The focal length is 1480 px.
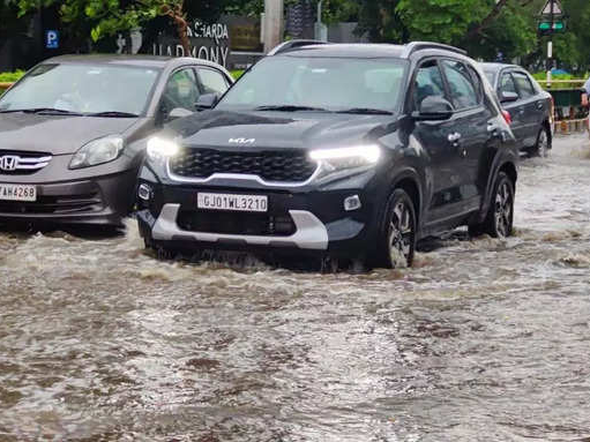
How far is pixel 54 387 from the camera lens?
6.45 m

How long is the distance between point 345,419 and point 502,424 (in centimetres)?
62

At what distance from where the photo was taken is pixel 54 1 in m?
37.9

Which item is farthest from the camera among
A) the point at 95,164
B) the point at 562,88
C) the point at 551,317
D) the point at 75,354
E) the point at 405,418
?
the point at 562,88

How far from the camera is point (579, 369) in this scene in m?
7.01

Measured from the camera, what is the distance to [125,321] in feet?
26.9

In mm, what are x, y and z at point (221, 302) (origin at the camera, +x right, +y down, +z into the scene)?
(-443, 491, 8871)

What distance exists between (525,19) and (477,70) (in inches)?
2058

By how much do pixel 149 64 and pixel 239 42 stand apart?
140 feet

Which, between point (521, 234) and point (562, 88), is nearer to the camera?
point (521, 234)

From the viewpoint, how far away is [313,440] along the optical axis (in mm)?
5586

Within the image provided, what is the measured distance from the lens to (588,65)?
78251mm

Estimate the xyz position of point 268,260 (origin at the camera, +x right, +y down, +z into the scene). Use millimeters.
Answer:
(-188, 278, 10486)

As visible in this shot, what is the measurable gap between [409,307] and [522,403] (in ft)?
8.42

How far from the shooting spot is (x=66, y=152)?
1195cm

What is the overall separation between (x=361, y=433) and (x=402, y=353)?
1746 mm

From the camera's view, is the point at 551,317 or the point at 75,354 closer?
the point at 75,354

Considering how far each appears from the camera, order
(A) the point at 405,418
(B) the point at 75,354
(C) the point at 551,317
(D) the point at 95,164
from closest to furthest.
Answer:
(A) the point at 405,418, (B) the point at 75,354, (C) the point at 551,317, (D) the point at 95,164

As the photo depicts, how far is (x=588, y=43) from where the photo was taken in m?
73.6

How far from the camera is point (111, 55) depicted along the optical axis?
45.7ft

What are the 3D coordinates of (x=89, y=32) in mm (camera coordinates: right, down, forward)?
(-5361, -4909, 38670)

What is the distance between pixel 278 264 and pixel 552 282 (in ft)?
6.28

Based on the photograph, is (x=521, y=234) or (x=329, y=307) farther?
(x=521, y=234)
